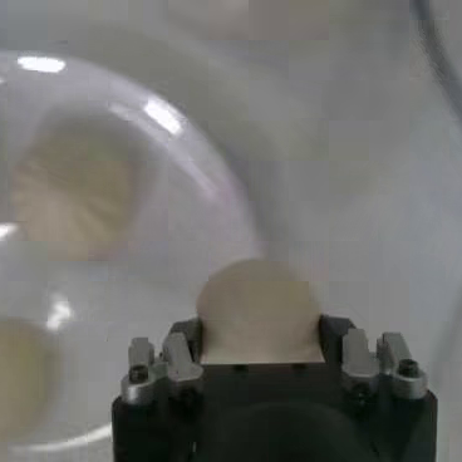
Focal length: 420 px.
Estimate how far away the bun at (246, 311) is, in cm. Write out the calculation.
Real span ≈ 6.9 cm
Edge pixels: (197, 314), (320, 309)
Apparent span = √((320 - 197)² + (314 - 309)²) = 123 px
Depth = focal length · real span / apparent span = 420 · 6.9 / 123 = 23.6 cm
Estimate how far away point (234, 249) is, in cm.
31.8
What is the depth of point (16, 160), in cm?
28.2
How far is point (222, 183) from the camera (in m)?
0.309
